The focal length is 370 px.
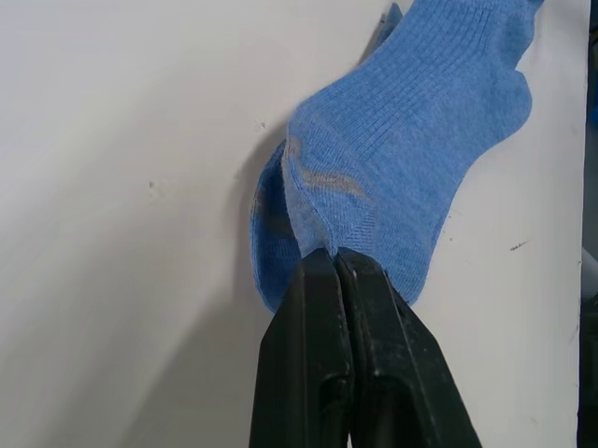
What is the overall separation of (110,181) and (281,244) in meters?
0.06

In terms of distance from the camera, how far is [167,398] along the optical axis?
10.5 cm

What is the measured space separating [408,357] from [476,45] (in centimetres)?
16.8

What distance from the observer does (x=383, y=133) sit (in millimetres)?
146

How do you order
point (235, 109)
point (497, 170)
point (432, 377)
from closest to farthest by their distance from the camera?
1. point (432, 377)
2. point (235, 109)
3. point (497, 170)

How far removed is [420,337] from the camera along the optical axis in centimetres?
6.4

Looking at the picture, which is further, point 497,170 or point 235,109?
point 497,170

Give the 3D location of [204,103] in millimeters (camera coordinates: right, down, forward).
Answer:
(-38, -49, 150)

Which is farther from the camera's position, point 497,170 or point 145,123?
point 497,170

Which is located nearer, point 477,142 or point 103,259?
point 103,259

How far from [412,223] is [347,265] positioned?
0.07 m

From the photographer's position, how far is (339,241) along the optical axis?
0.327 feet

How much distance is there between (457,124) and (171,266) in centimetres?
13.9

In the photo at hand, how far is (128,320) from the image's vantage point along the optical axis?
0.11m

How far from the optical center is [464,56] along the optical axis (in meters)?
0.17

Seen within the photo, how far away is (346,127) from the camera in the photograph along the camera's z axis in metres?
0.14

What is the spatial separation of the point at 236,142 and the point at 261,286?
6.0cm

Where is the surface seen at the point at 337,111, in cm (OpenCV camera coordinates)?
(1.5, -4.3, 14.3)

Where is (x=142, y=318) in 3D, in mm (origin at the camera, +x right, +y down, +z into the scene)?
(-47, 29, 111)

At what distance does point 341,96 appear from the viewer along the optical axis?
5.80 inches

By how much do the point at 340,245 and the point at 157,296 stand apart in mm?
60

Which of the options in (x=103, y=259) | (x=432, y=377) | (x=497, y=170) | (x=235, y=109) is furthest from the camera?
(x=497, y=170)

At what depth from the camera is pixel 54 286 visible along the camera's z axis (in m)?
0.11
